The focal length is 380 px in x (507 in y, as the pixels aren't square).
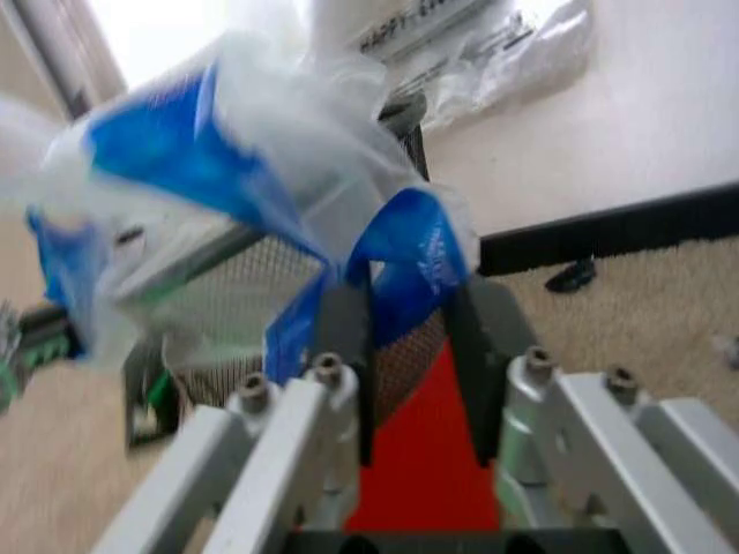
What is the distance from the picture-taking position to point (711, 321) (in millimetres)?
345

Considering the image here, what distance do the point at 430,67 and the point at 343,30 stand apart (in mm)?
118

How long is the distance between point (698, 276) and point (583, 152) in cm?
15.5

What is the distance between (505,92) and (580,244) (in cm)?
18.1

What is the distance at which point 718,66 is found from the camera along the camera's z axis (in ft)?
1.19

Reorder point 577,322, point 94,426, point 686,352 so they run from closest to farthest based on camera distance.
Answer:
point 686,352 < point 577,322 < point 94,426

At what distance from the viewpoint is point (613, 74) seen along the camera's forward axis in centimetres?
40.9

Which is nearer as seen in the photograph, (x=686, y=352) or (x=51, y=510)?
(x=686, y=352)

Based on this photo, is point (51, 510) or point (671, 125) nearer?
point (671, 125)

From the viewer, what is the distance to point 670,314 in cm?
37.4

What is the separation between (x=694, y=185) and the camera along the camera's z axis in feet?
1.34

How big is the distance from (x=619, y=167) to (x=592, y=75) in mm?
89

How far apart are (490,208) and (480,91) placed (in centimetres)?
12.9

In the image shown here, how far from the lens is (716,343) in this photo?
1.073ft

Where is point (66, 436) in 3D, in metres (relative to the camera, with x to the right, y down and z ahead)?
(-0.729, 0.285, 0.910)

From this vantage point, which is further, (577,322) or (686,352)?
(577,322)

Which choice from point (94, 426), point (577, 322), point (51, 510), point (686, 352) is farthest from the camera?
point (94, 426)

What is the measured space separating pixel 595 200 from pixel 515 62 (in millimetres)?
165

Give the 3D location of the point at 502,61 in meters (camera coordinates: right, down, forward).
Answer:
(0.164, -0.196, 0.444)

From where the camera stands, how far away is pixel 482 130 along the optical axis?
508 mm

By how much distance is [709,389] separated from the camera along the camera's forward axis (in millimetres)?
299

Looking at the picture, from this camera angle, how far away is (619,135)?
0.43m

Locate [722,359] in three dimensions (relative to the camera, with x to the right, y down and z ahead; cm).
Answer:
(30.2, 4.9, 31.3)
